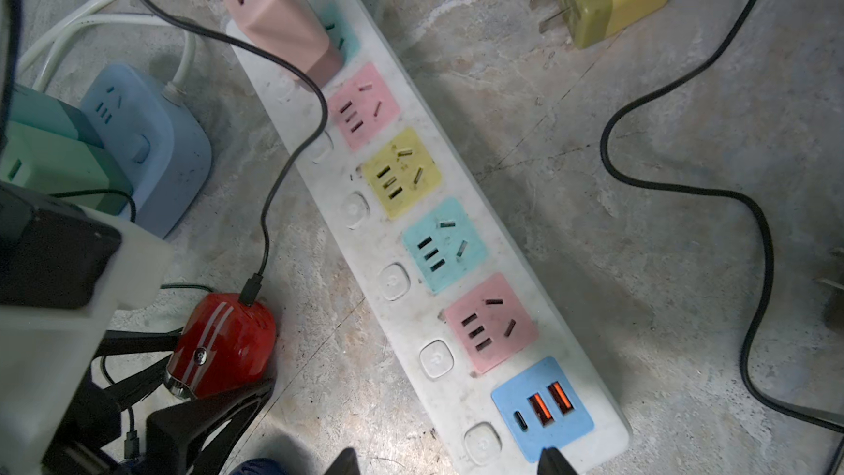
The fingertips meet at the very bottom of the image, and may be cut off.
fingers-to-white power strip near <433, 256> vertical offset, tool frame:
up 25 mm
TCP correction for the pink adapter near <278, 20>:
left 75 mm and up 121 mm
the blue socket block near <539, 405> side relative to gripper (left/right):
right
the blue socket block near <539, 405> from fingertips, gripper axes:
right 43 mm, down 26 mm and forward 48 mm
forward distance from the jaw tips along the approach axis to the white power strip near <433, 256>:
89 mm
